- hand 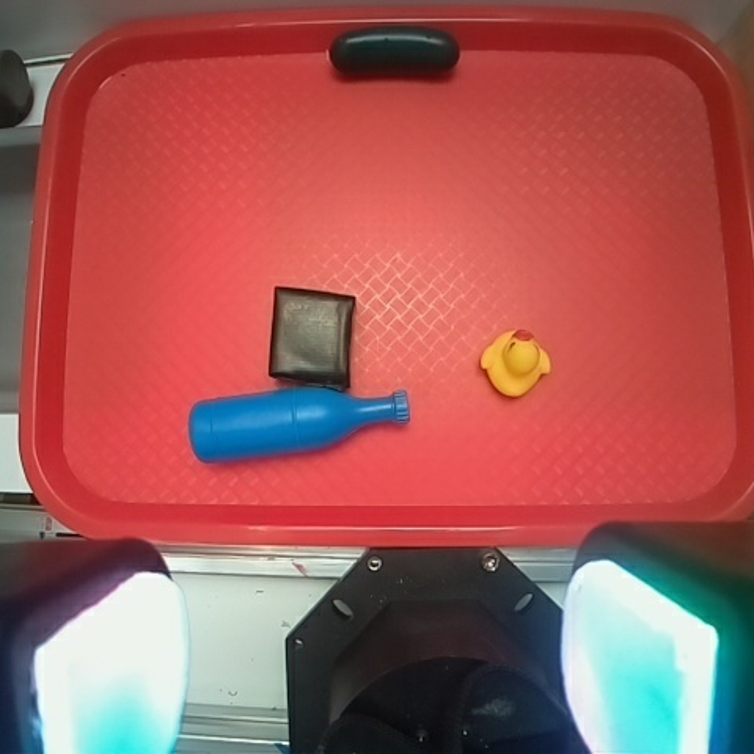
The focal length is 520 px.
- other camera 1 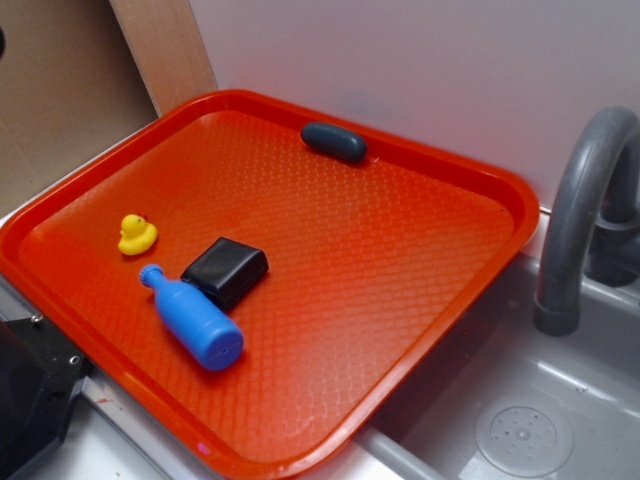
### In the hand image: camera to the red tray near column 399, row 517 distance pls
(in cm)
27.2 centimetres

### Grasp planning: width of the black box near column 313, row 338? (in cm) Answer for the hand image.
4.2 centimetres

